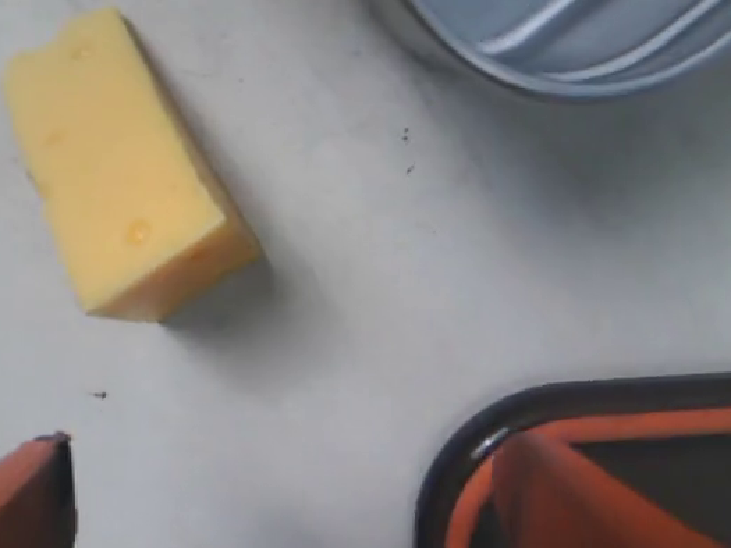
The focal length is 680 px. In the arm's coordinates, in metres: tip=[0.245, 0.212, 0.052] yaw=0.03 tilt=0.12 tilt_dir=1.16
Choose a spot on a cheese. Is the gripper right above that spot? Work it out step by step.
Cheese: at (149, 230)
Where the gripper would land: (282, 360)
Error right in the picture ≈ -0.028 m
Error up in the picture ≈ 0.041 m
Picture right, in the arm's axes = (cos(yaw), sin(yaw)) = (cos(0.03), sin(0.03)) = (1.000, 0.030)
Picture up, in the arm's axes = (-sin(yaw), cos(yaw)) = (-0.030, 1.000)
Move = error right * picture right + error up * picture up = -0.028 * (1.000, 0.030) + 0.041 * (-0.030, 1.000) = (-0.029, 0.040) m
New position = tip + move = (0.245, 0.212) + (-0.029, 0.040) = (0.216, 0.252) m
Distance to move = sqrt((-0.029)^2 + 0.040^2) = 0.049 m
Lined up (within 0.02 m)? 0.049 >= 0.02, so no
